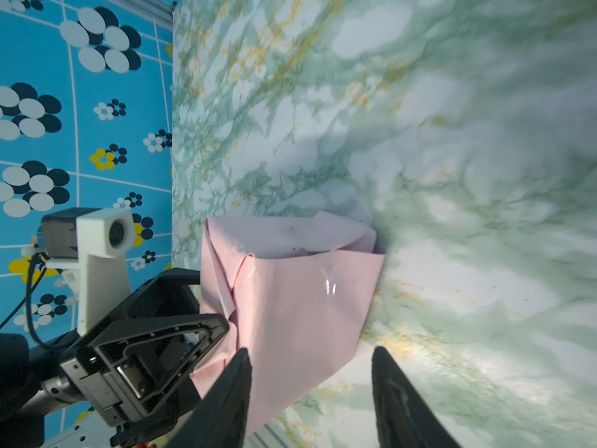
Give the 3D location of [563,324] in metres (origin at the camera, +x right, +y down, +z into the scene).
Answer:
(0.163, 0.058, 0.146)

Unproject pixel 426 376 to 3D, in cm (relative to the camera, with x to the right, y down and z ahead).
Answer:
(10.8, 12.1, 20.8)

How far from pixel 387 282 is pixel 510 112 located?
0.153m

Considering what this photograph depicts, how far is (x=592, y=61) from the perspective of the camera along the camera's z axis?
0.132 m

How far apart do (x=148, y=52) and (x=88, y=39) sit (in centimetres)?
11.6

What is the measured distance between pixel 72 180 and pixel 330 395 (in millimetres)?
675

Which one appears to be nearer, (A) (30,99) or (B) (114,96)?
(A) (30,99)

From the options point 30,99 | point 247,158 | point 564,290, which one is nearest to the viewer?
point 564,290

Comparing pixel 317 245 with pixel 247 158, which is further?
pixel 247 158

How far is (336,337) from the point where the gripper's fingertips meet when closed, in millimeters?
137

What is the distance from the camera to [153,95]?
66.7 centimetres

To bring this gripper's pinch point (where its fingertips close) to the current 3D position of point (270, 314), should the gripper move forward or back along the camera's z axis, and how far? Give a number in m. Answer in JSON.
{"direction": "forward", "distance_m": 0.072}

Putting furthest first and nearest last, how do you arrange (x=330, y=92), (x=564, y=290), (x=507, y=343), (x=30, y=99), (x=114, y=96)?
(x=114, y=96) → (x=30, y=99) → (x=330, y=92) → (x=507, y=343) → (x=564, y=290)

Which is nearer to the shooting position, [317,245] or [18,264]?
[317,245]

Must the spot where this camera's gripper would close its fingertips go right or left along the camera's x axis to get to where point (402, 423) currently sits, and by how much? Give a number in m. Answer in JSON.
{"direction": "right", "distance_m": 0.021}

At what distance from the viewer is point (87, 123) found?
588 millimetres

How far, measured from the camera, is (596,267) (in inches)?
5.31

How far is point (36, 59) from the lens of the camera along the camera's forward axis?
1.727 ft

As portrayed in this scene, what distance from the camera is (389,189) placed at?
22.5 centimetres

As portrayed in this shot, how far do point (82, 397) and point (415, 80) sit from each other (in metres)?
0.369

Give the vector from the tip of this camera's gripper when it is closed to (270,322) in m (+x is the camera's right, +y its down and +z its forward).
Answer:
(-0.022, 0.013, 0.074)

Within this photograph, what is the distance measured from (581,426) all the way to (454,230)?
12.8 centimetres

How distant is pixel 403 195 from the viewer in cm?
21.5

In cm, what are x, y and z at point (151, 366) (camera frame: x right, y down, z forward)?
(-10.6, 9.7, 18.9)

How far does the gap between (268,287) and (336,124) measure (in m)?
0.183

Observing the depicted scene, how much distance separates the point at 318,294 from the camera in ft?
0.625

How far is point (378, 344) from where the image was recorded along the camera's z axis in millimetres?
239
